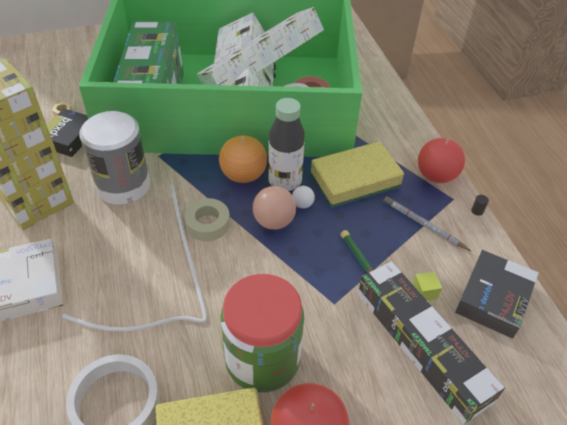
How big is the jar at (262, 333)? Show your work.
Actual size ≈ 13.1 cm
Edge pixels: (262, 273), (262, 392)
Apparent size = 392 - 273 = 119 px
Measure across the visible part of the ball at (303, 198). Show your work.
Actual size ≈ 3.0 cm
Edge pixels: (299, 186), (307, 207)
Apparent size = sqrt((307 - 299)^2 + (207 - 186)^2) = 22 px
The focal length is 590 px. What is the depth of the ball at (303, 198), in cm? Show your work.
Distance from the camera = focal length * actual size / apparent size = 590 * 3.0 / 22 = 80.5 cm
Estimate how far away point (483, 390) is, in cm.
61.1
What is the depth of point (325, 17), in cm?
99.2
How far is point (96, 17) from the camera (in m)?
1.16
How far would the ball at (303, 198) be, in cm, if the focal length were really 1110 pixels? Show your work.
Distance from the camera = focal length * actual size / apparent size = 1110 * 3.0 / 22 = 151.4 cm
